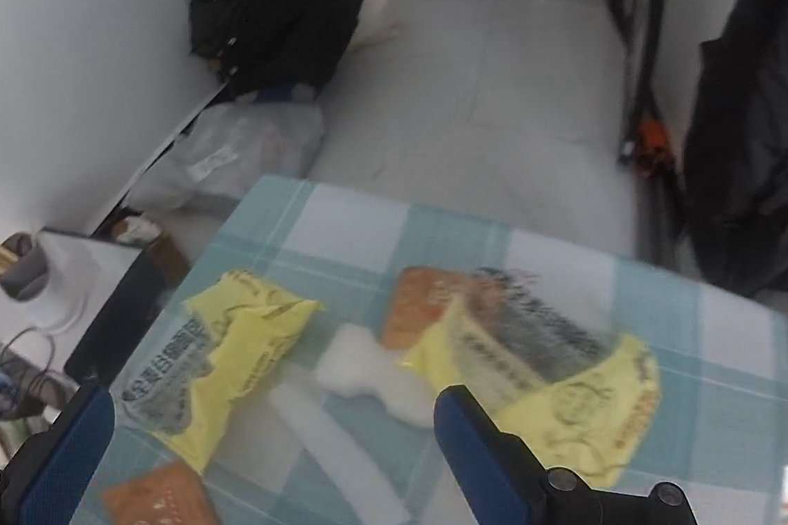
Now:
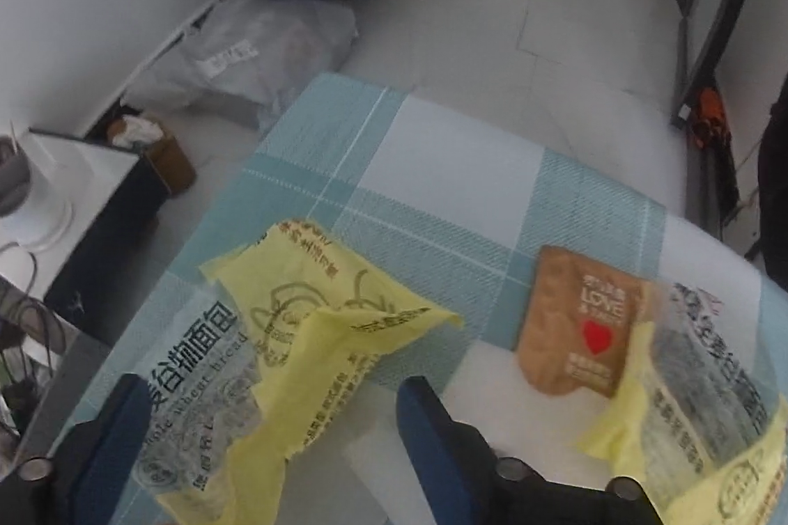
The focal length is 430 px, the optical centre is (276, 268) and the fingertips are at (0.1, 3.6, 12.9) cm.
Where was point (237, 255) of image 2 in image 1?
[202, 292]
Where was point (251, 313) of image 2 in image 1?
[212, 324]
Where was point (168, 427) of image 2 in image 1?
[161, 393]
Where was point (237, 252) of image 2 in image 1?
[203, 290]
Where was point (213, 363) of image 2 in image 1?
[190, 354]
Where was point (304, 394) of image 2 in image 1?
[239, 362]
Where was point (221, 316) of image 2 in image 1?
[194, 327]
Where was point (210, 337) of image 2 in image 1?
[187, 339]
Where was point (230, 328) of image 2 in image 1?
[199, 334]
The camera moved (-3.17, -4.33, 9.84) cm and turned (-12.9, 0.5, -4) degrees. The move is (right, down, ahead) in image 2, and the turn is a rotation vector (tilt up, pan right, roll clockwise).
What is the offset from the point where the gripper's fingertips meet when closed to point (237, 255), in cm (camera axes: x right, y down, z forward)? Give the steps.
Same point in image 1: (202, 292)
Lens distortion: small
With the camera's turn undone = (202, 292) rotated by (12.9, -0.5, 4) degrees = (199, 189)
Shift in y = 189 - 255 = -66 px
Pixels from centre = 189 - 268 = -79 px
Depth = (focal length × move down - pixels from centre × move ahead) / shift = (430 × (-4.33) - (-79) × 9.84) / (-66) = (-1861.9 - (-777.36)) / (-66) = -1084.54 / (-66) = 16.4 cm
Right of the camera = (x - centre x) × depth / focal length = (237 - 276) × 16.4 / 430 = -1.5 cm
Down from the camera = (y - centre y) × depth / focal length = (255 - 268) × 16.4 / 430 = -0.5 cm
From the fingertips = (right, down, depth) - fingertips = (-1.5, -0.5, 16.4) - (0.1, 3.6, 12.9) = (-1.6, -4.1, 3.5) cm
Is that point where the fingertips would close? no
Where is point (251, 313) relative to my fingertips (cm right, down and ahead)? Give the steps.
Same point in image 1: (212, 324)
Lens distortion: small
With the camera's turn undone = (212, 324) rotated by (12.9, -0.5, 4) degrees = (208, 222)
Shift in y = 222 - 313 = -91 px
Pixels from centre = 222 - 268 = -46 px
Depth = (focal length × move down - pixels from centre × move ahead) / shift = (430 × (-4.33) - (-46) × 9.84) / (-91) = (-1861.9 - (-452.64)) / (-91) = -1409.26 / (-91) = 15.5 cm
Right of the camera = (x - centre x) × depth / focal length = (251 - 276) × 15.5 / 430 = -0.9 cm
Down from the camera = (y - centre y) × depth / focal length = (313 - 268) × 15.5 / 430 = 1.6 cm
From the fingertips = (right, down, depth) - fingertips = (-0.9, 1.6, 15.5) - (0.1, 3.6, 12.9) = (-1.0, -2.0, 2.6) cm
Is that point where the fingertips would close? no
